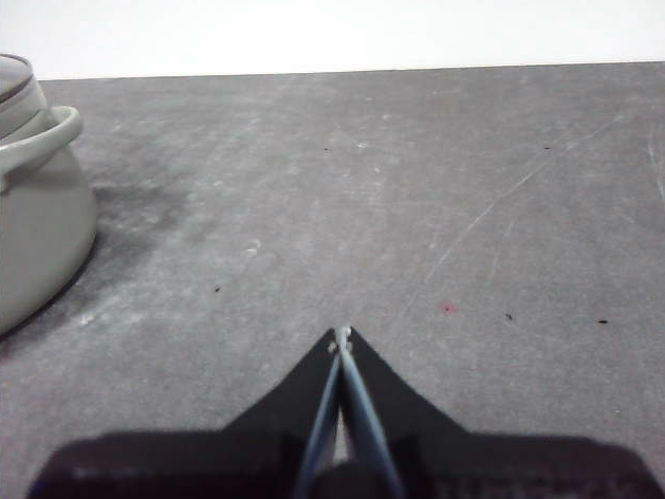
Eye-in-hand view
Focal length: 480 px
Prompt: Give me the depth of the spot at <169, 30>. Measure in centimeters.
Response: 76.3

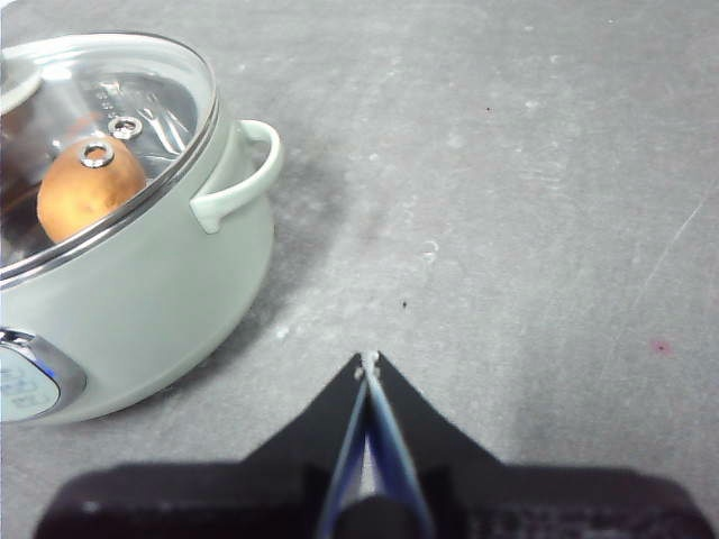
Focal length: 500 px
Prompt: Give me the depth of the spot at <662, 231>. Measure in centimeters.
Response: 36.0

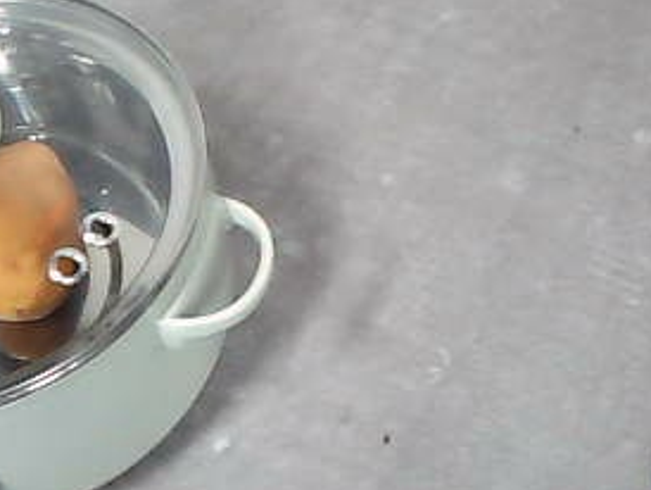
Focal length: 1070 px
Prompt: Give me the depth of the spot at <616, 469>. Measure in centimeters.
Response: 54.4

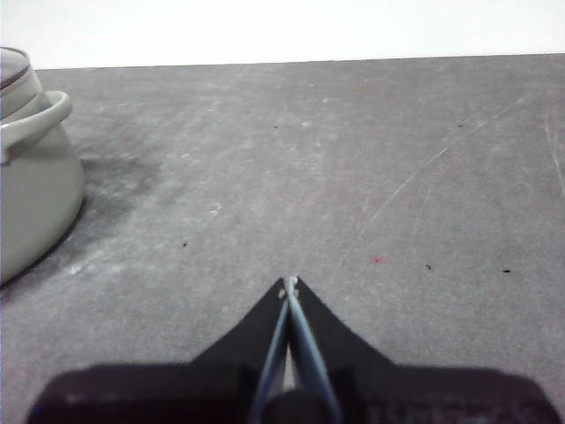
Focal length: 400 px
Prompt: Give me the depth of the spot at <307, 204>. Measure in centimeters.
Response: 36.7

